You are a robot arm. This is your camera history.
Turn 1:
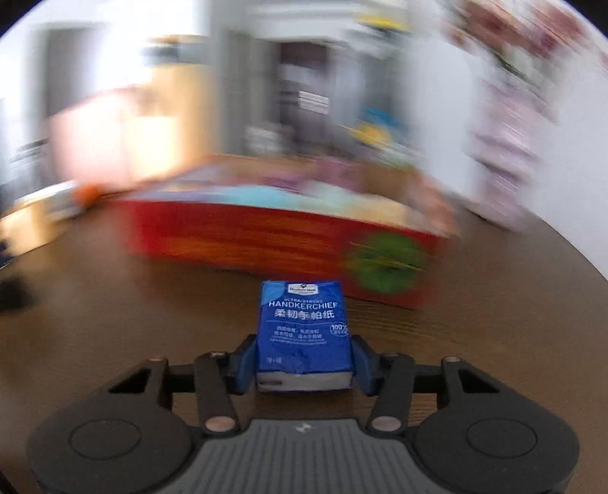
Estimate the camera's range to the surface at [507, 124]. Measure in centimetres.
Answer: 30.7 cm
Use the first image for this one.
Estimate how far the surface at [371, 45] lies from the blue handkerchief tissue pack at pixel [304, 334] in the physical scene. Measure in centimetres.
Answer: 306.2 cm
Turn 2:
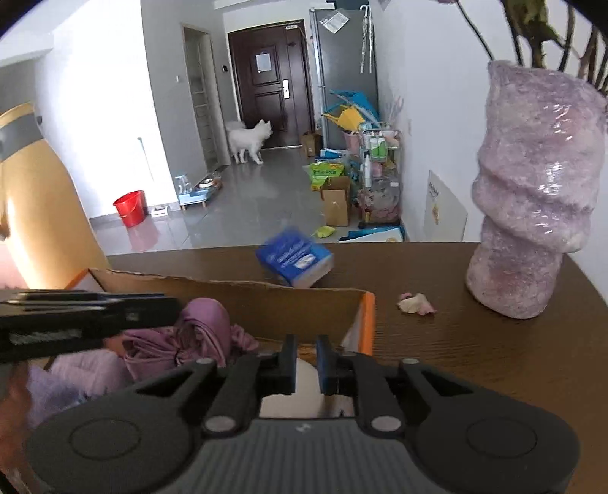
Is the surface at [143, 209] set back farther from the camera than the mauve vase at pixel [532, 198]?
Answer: yes
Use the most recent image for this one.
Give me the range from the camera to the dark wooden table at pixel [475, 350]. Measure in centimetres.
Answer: 21.7 cm
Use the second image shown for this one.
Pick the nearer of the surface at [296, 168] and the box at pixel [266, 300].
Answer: the box at pixel [266, 300]
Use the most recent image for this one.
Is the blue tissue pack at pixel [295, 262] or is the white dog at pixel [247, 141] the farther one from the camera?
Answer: the white dog
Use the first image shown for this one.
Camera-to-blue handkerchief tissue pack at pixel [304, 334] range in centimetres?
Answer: 13.1 cm
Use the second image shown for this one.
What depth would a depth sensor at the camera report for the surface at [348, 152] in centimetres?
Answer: 229.4 cm
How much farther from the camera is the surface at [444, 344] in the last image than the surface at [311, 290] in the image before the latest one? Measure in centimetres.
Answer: 7.3 cm
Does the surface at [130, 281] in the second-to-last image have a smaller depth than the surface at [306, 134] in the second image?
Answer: yes
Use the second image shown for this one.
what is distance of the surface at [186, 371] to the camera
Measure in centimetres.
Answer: 8.2 cm
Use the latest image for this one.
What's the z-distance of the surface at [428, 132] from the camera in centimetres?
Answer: 106.7 cm
